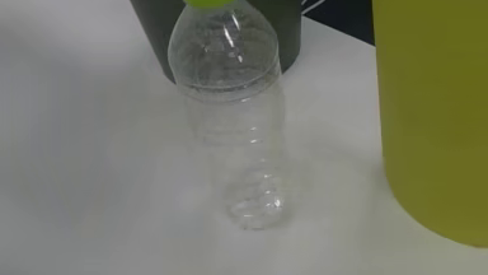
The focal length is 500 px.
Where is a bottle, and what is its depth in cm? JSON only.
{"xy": [228, 64], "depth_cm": 27.4}
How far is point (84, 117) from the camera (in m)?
0.501
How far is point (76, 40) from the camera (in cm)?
59.6
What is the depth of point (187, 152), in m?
0.458
